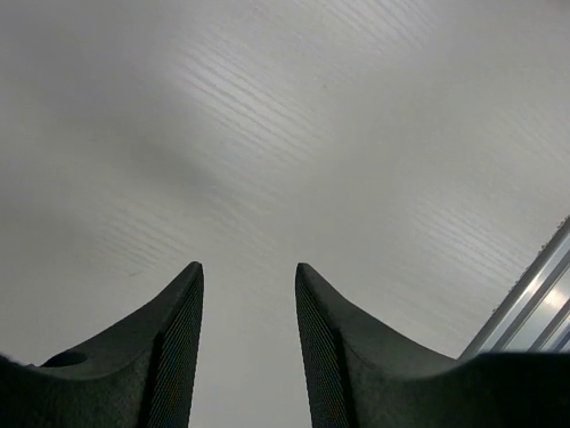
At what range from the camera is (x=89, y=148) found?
0.649 ft

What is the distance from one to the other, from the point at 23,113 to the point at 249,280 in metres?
0.135

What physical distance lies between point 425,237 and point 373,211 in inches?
1.58

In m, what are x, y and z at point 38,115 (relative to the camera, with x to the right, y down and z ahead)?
(-0.107, -0.043, 0.187)

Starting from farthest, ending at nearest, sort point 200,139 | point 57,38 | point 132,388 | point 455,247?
point 455,247 → point 200,139 → point 57,38 → point 132,388

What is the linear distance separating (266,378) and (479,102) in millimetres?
198

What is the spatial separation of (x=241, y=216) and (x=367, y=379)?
0.568 feet

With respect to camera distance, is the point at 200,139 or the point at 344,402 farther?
the point at 200,139

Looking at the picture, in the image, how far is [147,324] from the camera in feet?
0.299

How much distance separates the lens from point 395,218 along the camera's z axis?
0.257 m

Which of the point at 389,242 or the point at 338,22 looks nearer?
the point at 338,22

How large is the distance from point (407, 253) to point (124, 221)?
16.0 cm

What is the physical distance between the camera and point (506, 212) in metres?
0.279

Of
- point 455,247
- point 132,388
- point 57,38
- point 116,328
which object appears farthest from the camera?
point 455,247

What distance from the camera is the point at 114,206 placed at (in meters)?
0.209

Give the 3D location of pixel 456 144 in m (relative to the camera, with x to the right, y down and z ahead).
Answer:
(0.094, -0.038, 0.253)

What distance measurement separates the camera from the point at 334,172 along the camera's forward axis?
0.237 meters

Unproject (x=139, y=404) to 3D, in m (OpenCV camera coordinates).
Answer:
(-0.022, 0.029, 0.066)

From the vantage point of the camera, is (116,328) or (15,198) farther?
(15,198)

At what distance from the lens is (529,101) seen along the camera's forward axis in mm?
257

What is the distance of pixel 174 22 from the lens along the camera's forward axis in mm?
192

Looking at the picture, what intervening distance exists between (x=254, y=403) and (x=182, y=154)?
15.9 cm

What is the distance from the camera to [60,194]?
0.201 m
